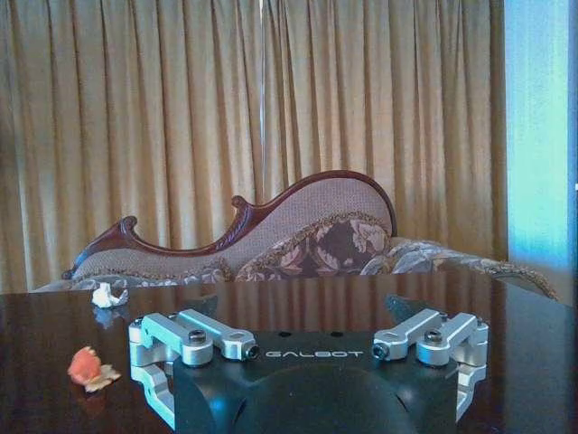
1. From the camera's point of view, is the surface at (x=542, y=73) or the surface at (x=200, y=136) farther away?
surface at (x=200, y=136)
2. Out of the surface at (x=288, y=59) and the surface at (x=107, y=320), which one is the farther away?
surface at (x=288, y=59)
3. Tell me if the surface at (x=343, y=66) is beyond 5 m from the camera. (yes/no)
No.
